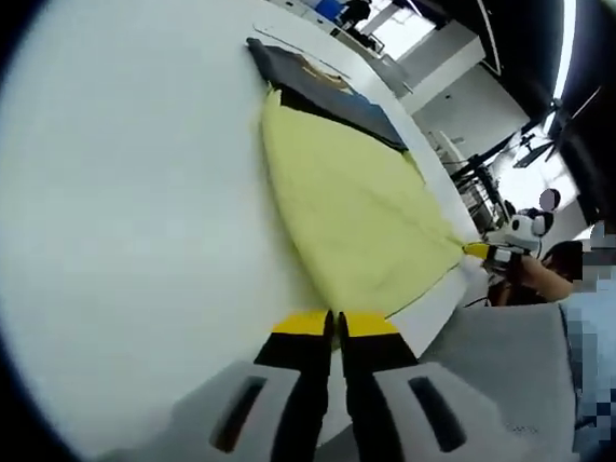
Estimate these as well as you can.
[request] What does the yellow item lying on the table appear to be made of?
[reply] It appears to be made of fabric.
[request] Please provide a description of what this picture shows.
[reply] A gripper with yellow-tipped fingers is at the edge of a yellow piece of cloth spread on a white table, with dark fabric lying beyond it and another yellow-tipped gripper holding the cloth at the right.
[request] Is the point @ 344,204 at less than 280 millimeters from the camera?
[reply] Yes
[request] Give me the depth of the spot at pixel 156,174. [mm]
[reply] Roughly 115 millimeters
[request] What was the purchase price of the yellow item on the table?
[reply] The price cannot be determined from the photo.
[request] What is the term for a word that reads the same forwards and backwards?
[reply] Such a word is called a palindrome.
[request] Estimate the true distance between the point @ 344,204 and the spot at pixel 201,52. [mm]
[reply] Roughly 250 millimeters
